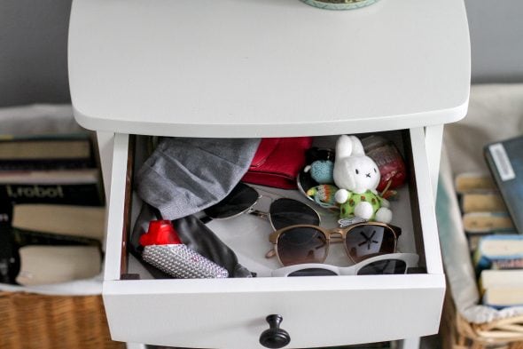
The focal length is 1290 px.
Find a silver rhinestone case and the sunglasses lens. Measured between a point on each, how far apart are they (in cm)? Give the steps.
Silver rhinestone case: pixel (182, 262), depth ≈ 133.1 cm
Sunglasses lens: pixel (234, 202), depth ≈ 139.9 cm
Gap in the image plane ≈ 7.9 cm
Depth gap = 139.9 - 133.1 = 6.8 cm
Total distance = sqrt(gap in the image plane^2 + depth gap^2) = sqrt(7.9^2 + 6.8^2) = 10.4 cm
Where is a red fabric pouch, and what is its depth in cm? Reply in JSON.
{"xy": [278, 162], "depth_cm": 143.1}
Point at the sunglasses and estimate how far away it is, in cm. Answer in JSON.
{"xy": [356, 269], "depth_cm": 132.3}
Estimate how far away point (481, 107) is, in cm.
171.8
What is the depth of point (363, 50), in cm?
136.7
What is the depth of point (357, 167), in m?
1.375
